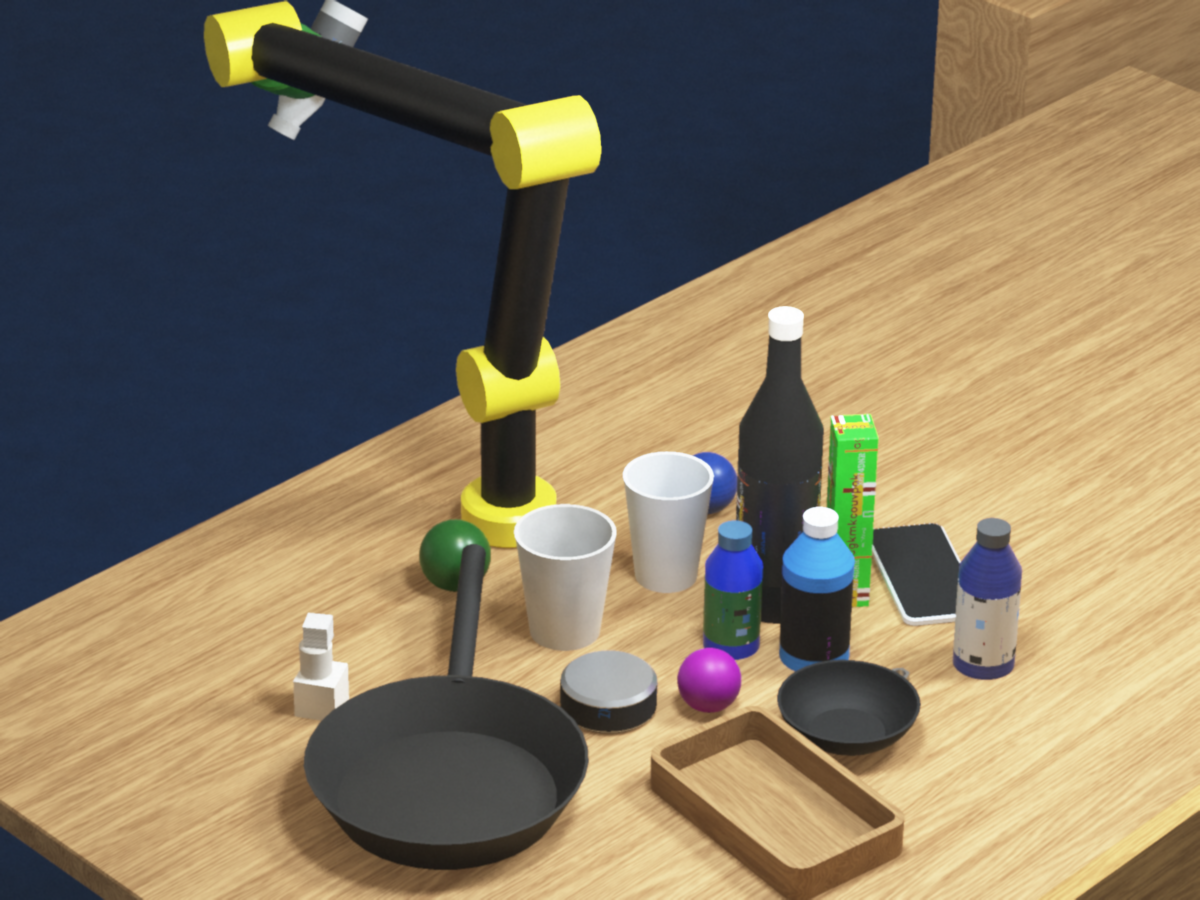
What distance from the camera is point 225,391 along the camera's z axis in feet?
17.581

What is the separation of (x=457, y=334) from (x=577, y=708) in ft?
8.049

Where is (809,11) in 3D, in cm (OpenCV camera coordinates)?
(38.5, -80.5, 654.9)

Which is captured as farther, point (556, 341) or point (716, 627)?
point (556, 341)

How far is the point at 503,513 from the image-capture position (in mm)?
3347

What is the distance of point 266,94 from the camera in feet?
20.446

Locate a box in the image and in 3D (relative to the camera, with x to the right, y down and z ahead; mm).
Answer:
[854, 492], at (229, 38, 3213)

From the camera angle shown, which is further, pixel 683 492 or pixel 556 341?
pixel 556 341

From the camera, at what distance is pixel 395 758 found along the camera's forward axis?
3.068 metres

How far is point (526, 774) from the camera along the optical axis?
3050mm

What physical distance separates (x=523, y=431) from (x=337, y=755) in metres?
0.417

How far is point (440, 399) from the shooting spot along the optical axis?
534.4 cm

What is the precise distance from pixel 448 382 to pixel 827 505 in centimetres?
217.6

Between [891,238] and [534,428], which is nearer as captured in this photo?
[534,428]

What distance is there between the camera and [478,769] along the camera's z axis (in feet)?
10.023

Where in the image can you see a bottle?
[779, 456]

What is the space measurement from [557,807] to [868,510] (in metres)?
0.463

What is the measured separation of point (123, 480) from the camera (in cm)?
514.1

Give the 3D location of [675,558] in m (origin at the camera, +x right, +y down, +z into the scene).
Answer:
(0.069, 0.100, 3.273)
